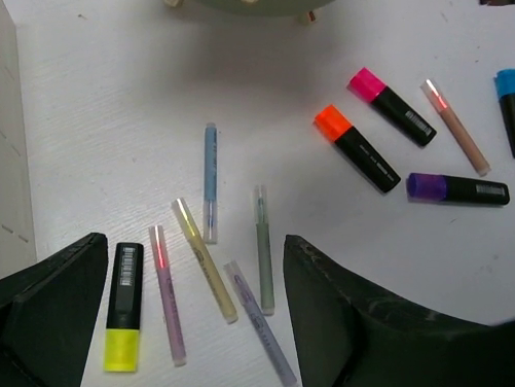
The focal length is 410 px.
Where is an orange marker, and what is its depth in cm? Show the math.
Location: (331, 121)
Endpoints: (320, 112), (394, 185)
Span in the image = sqrt((394 - 320)^2 + (185 - 112)^2) = 104 px
Actual span ≈ 10.3 cm
Distance = focal length * actual span / span in the image = 410 * 10.3 / 104 = 40.6 cm
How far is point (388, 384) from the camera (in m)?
0.06
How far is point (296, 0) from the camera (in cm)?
41.3
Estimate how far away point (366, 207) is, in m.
0.40
